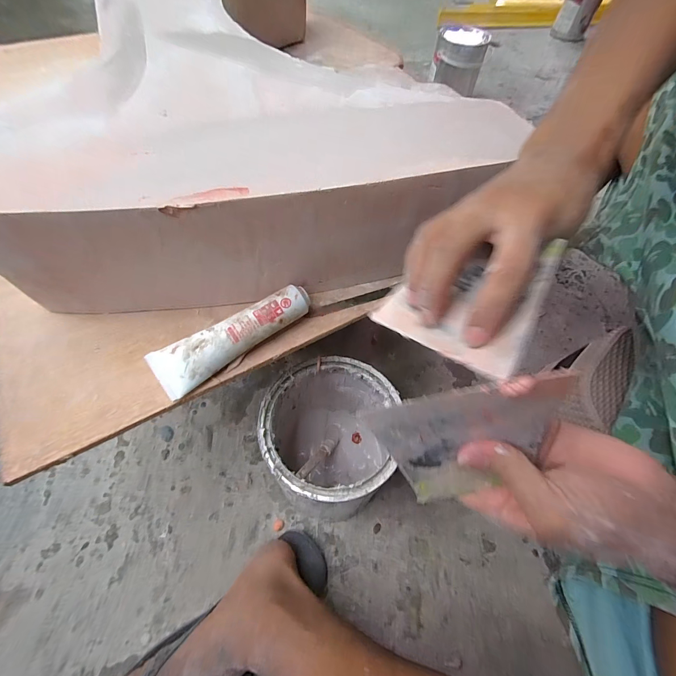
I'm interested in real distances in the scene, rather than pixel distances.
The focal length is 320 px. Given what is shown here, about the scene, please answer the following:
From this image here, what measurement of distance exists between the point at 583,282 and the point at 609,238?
16.11 inches

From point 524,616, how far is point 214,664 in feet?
1.298

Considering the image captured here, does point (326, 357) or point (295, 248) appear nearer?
point (295, 248)

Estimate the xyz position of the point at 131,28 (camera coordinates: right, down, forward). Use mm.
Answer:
(-263, -396, 405)

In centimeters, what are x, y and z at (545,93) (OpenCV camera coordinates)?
(81.5, -96.5, 125.6)

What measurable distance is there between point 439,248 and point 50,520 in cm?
64.2

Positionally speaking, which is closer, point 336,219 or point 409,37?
point 336,219

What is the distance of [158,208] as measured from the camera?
0.252m

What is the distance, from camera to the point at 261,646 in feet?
1.061

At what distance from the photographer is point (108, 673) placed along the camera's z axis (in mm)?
399

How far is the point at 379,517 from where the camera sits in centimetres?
49.6

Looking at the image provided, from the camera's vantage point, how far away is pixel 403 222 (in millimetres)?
331

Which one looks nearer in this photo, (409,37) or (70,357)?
(70,357)

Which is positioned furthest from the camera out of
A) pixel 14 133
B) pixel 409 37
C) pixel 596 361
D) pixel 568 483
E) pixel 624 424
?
pixel 409 37

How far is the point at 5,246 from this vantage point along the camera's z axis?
26.5cm

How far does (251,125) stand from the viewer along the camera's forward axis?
0.313 meters

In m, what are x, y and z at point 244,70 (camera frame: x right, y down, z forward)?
(-0.106, -0.302, 0.359)

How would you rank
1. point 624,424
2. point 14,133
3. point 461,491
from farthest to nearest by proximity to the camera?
point 624,424 > point 14,133 > point 461,491

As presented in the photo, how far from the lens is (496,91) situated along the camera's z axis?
1298 millimetres

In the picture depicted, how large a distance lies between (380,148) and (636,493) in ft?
1.034

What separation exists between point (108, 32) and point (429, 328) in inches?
21.38

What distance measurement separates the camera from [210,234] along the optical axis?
0.913 feet

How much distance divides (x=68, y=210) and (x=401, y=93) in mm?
342
